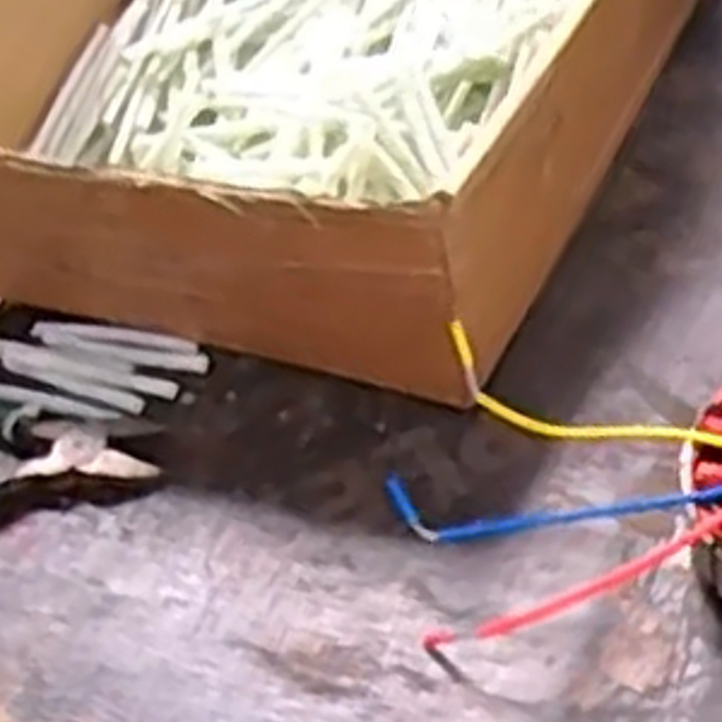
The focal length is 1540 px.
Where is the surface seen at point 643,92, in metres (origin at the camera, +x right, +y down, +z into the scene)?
(0.118, -0.112, 0.633)

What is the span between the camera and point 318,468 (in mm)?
523

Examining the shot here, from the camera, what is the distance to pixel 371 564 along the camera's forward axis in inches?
19.52

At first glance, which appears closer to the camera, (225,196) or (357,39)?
(225,196)

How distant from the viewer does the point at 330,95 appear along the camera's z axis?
0.577 meters

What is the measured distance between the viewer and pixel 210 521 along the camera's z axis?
1.702 ft

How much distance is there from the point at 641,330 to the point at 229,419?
14.7 cm

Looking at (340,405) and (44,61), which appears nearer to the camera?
(340,405)

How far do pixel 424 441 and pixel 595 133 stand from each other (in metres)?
0.145

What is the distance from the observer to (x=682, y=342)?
0.538 m

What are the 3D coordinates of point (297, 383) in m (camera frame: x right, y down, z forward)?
(-0.022, 0.007, 0.552)

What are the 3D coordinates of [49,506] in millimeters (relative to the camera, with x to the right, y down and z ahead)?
(-101, 46, 532)

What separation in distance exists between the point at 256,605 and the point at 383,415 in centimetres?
7.9

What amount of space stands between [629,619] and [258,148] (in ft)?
0.776

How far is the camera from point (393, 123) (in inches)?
22.12

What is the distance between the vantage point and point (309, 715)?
1.513 ft

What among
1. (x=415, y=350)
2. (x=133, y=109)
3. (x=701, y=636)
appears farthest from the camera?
(x=133, y=109)

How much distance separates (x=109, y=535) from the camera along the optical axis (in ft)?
1.711

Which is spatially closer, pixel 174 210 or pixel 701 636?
pixel 701 636

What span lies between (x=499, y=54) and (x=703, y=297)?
0.119 m

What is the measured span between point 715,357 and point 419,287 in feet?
0.374

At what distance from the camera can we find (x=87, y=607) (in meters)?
0.502

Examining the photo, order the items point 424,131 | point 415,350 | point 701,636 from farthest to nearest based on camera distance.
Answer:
point 424,131, point 415,350, point 701,636
